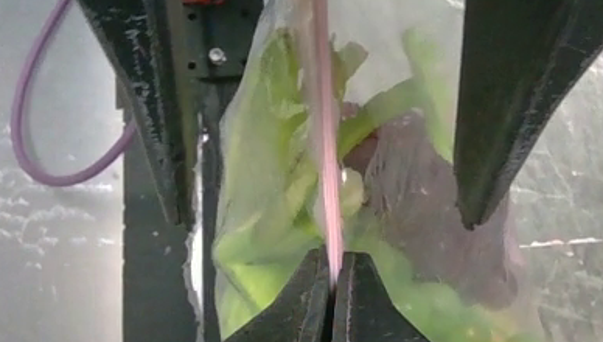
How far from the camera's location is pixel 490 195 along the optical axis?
14.9cm

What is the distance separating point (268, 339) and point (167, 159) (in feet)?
0.177

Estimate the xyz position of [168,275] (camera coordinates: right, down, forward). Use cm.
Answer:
(-9.1, 7.3, 47.9)

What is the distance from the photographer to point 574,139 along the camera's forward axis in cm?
47.5

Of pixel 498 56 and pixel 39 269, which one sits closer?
pixel 498 56

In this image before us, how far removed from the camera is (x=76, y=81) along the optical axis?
1.727 ft

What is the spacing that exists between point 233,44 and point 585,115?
0.872 ft

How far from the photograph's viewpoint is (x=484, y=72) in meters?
0.148

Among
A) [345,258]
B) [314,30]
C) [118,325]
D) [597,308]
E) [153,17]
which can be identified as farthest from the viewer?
[118,325]

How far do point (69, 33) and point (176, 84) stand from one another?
17.76 inches

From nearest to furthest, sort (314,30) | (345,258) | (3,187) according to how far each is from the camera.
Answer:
1. (345,258)
2. (314,30)
3. (3,187)

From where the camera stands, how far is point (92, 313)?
479 millimetres

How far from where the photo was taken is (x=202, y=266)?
47.8cm

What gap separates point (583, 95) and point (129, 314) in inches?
14.23

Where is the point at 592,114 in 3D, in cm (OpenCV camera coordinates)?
(21.5, -4.2, 47.9)

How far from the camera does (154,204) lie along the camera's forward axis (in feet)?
1.618

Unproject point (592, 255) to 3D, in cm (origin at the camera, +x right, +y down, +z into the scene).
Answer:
(20.4, 5.9, 45.3)

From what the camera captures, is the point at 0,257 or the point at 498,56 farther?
the point at 0,257

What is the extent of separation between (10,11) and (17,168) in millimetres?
129

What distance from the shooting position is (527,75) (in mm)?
128

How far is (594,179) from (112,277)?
34.9cm

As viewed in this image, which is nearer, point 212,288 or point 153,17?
point 153,17

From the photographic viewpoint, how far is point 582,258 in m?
0.453
